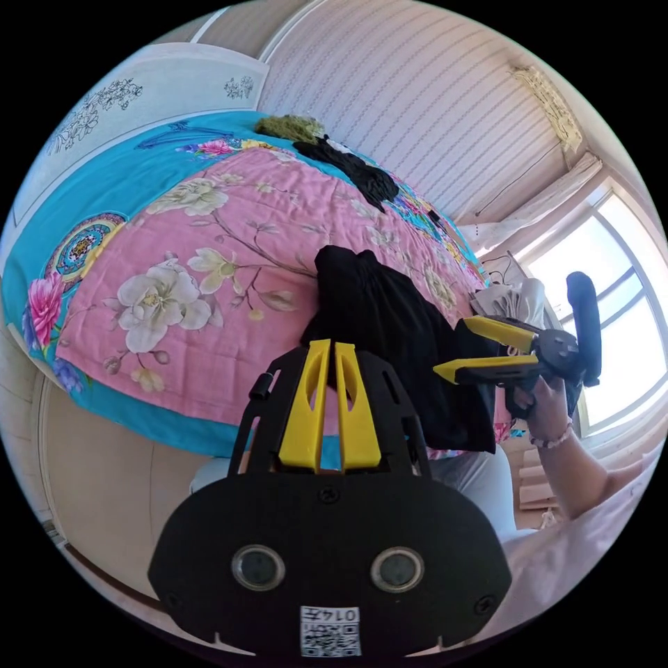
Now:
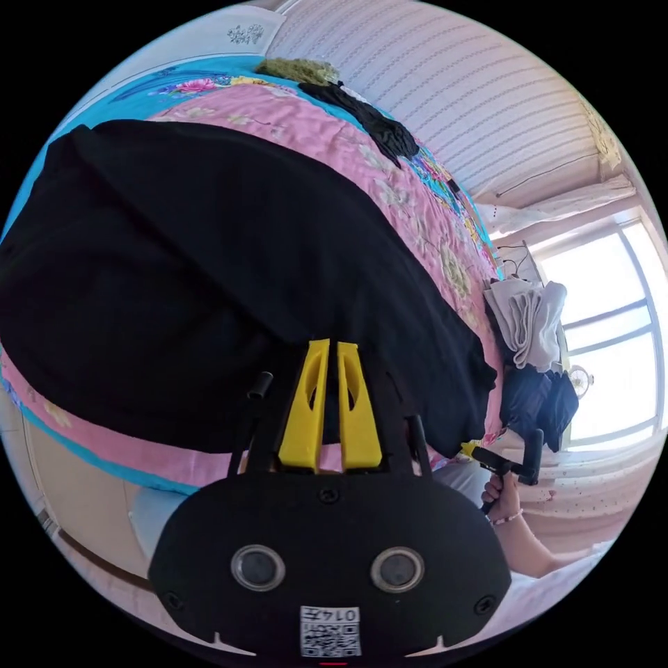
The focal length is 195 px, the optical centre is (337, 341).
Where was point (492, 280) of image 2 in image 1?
[477, 290]
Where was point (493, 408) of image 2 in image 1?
[497, 398]
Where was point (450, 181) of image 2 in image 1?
[430, 212]
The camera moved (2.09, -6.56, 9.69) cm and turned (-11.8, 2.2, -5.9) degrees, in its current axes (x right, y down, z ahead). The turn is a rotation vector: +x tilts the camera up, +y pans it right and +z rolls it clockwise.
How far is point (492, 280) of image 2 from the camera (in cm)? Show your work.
In image 1: (477, 290)
Lens distortion: too large to triangulate
Estimated depth ≈ 55.3 cm
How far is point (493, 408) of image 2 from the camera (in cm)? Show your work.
In image 1: (497, 398)
Lens distortion: too large to triangulate
Estimated depth ≈ 43.7 cm
